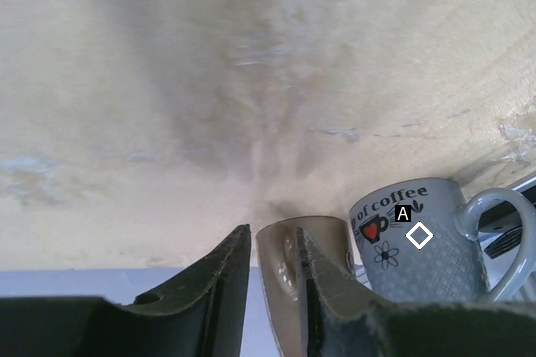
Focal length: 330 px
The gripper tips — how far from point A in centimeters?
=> 8.0 cm
